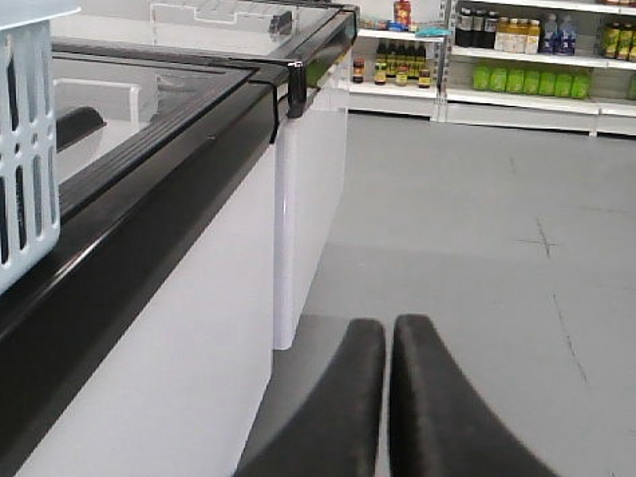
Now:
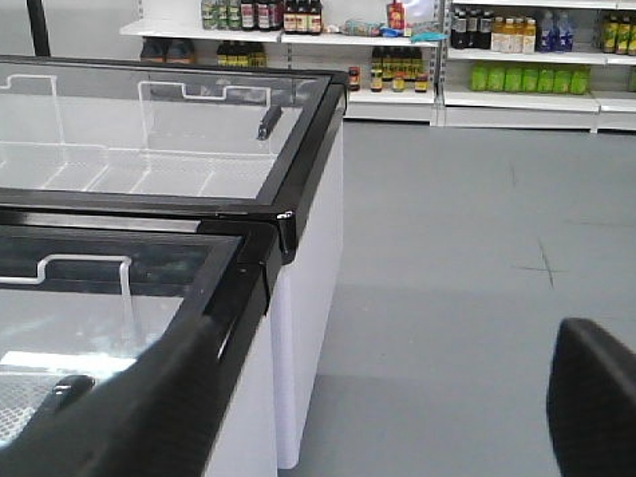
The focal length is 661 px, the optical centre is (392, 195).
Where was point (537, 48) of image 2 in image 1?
[540, 50]
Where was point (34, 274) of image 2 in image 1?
hidden
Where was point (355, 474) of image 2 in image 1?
hidden
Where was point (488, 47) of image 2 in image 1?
[491, 47]
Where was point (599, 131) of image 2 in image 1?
[598, 135]
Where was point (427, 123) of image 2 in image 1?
[428, 119]
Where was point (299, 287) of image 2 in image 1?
[303, 157]
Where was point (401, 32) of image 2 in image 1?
[406, 28]
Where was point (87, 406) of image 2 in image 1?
on the gripper
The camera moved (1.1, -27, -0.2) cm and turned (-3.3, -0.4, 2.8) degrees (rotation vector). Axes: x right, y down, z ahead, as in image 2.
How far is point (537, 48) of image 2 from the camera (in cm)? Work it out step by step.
Same point in image 1: (540, 50)
Lens distortion: small
With the camera's turn undone = (540, 50) rotated by (3.3, 0.4, -2.8) degrees = (539, 2)
Shift in y = 2 - 48 = -46 px
Pixels from centre = 2 - 195 = -193 px
Depth = (focal length * move down - pixels from centre * move ahead) / shift = (661 * (-27) - (-193) * (-0.2)) / (-46) = (-17847 - 38.6) / (-46) = -17885.6 / (-46) = 388.8 cm
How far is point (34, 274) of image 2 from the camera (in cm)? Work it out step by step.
Same point in image 1: hidden, so can't triangulate
Depth by eye: about 88.6 cm
